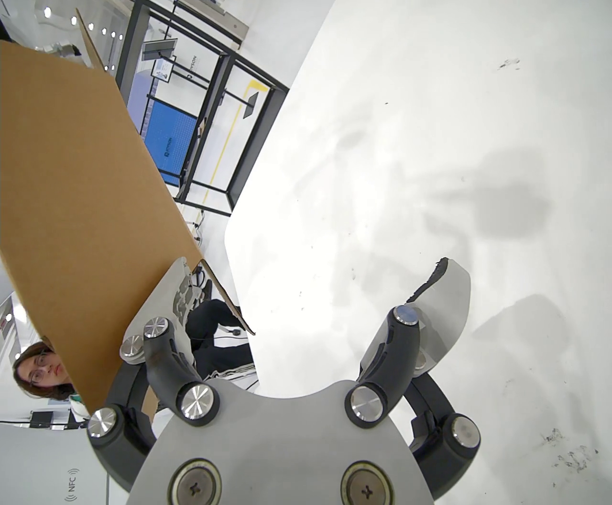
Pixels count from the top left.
The spot at (114,354) is at a depth of 10.1 cm.
The spot at (125,410) is at a depth of 7.2 cm.
The spot at (396,50) is at a depth of 24.6 cm.
The spot at (329,68) is at a depth of 34.8 cm.
The spot at (141,458) is at a depth of 6.2 cm.
The spot at (519,383) is at a depth of 12.7 cm.
From the viewpoint of this photo, the spot at (289,376) is 31.5 cm away.
